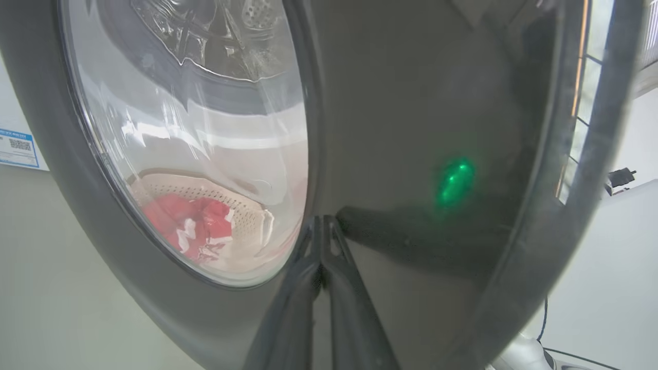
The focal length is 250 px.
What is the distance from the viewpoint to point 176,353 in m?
0.516

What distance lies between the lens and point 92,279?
1.618ft

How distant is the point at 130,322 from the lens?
49.9 centimetres

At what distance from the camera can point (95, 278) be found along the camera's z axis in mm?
498
